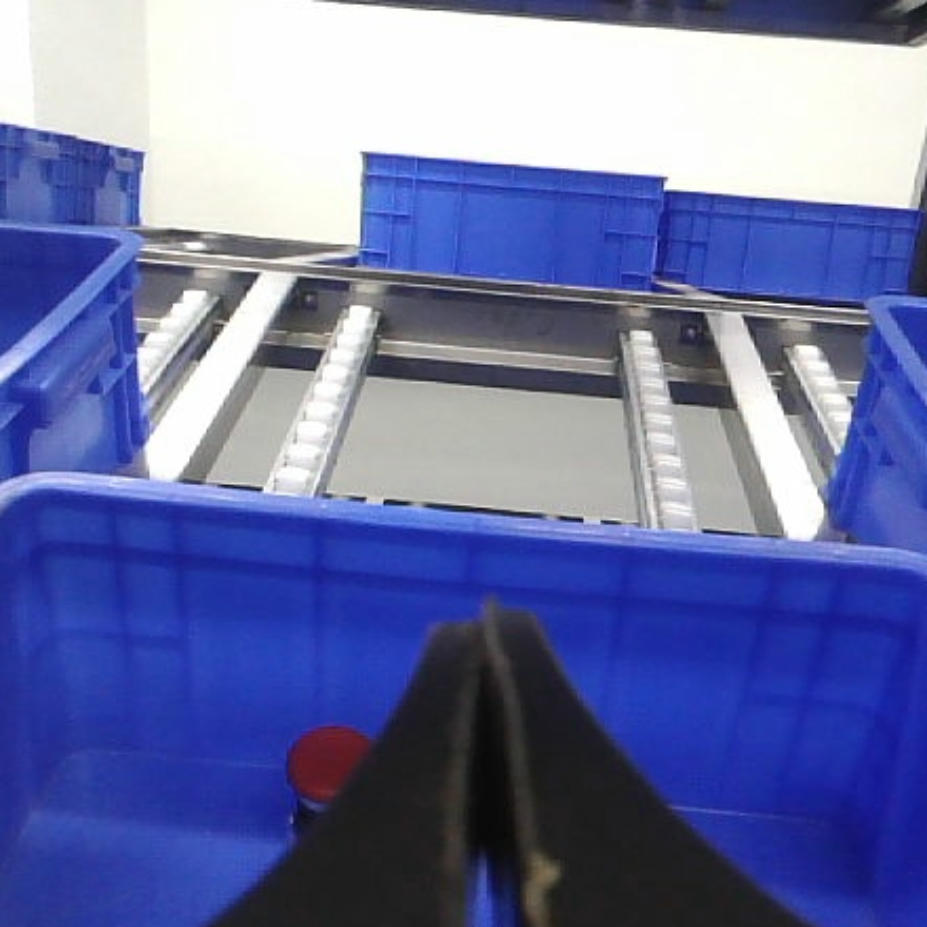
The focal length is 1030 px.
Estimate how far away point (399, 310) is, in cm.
112.6
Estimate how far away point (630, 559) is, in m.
0.46
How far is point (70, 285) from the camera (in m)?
0.77
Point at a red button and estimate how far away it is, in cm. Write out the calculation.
Location: (327, 753)
Opposite edges: (297, 794), (344, 727)
Apparent size = √((344 − 297)² + (794 − 727)²) = 82 px
Real size ≈ 3.5 cm
Distance = focal length × real size ÷ apparent size = 1030 × 3.5 ÷ 82 = 44.0 cm
